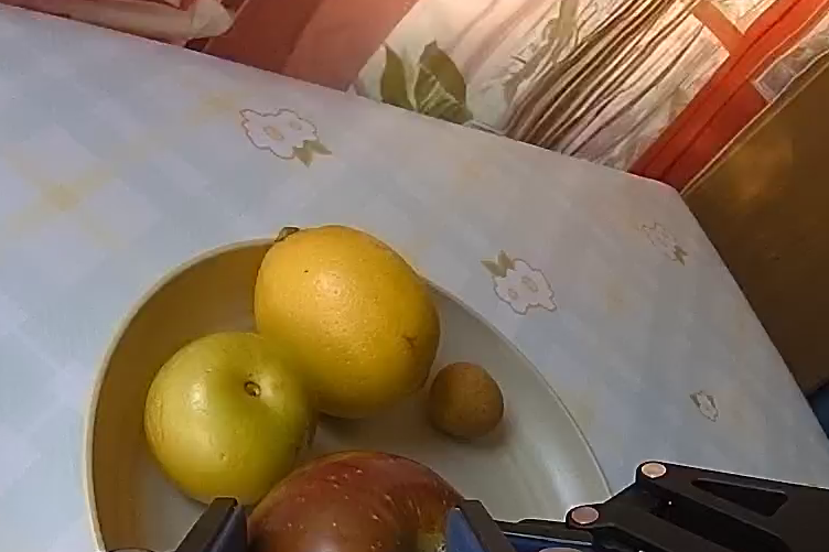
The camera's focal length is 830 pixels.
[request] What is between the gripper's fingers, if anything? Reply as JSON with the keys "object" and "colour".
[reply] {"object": "round fruit", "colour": "dark red"}
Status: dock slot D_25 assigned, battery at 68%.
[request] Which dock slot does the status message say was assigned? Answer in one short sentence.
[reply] The assigned dock slot is D_25.
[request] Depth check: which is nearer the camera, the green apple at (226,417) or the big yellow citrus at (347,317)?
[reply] green apple
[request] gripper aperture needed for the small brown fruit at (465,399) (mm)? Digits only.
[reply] 27
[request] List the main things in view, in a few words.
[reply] Four fruits, plate, tablecloth, curtain, gripper
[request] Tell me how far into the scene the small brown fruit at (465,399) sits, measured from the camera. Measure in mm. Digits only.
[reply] 268
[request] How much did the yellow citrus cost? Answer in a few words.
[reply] Can't tell from the photo.
